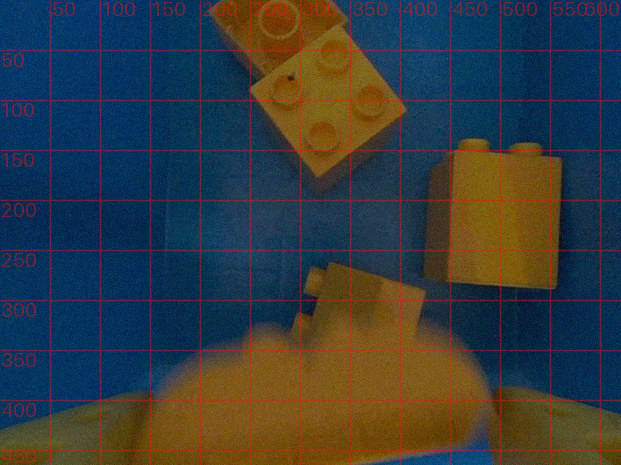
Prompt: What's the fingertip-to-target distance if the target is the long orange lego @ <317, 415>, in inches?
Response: 0.6 inches

